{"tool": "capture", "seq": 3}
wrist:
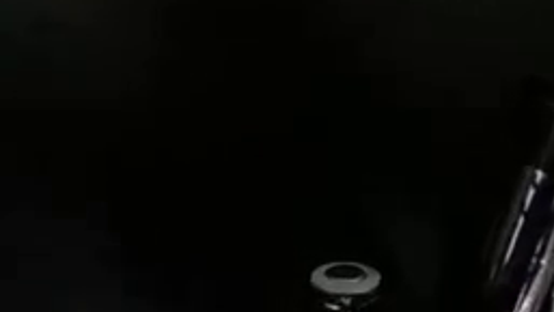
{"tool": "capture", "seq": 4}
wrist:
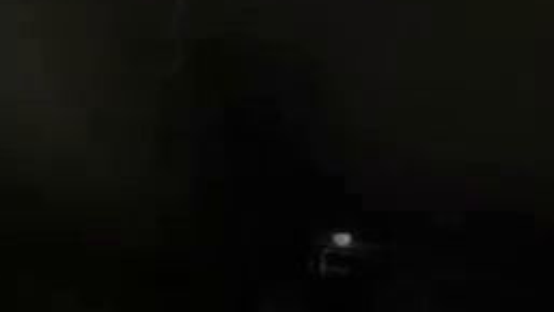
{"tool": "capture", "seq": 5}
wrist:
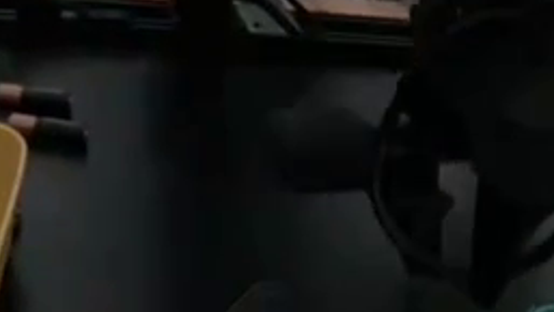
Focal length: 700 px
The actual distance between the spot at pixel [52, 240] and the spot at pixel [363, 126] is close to 18.2 cm.
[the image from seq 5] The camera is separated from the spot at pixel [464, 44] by 28.3 cm.
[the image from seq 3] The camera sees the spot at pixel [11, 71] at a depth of 9.2 cm.
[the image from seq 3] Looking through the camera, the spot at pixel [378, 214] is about 10.3 cm away.
